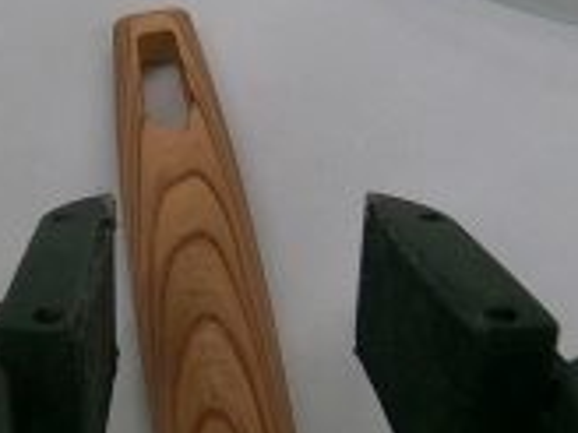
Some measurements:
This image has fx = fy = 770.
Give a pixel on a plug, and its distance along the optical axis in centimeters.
Not in view
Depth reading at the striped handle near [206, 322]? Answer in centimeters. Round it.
14cm
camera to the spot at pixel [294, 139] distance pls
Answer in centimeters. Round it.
16cm
